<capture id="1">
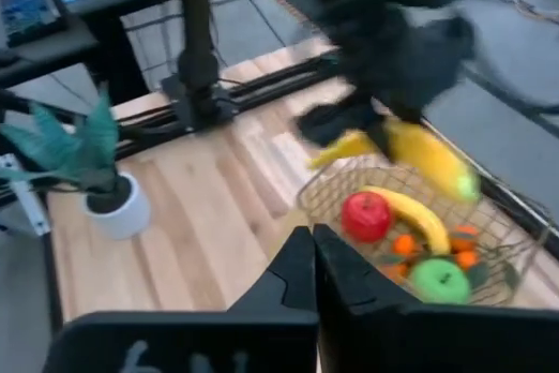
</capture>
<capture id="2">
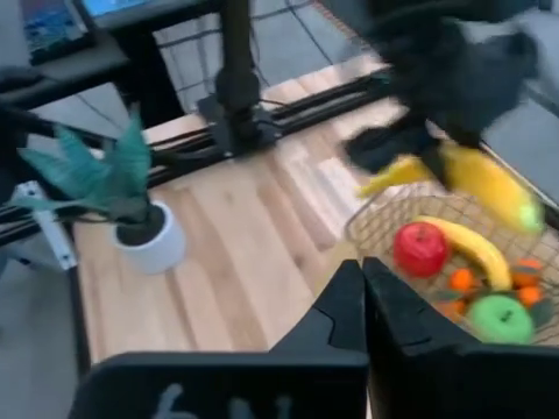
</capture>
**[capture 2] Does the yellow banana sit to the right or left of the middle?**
right

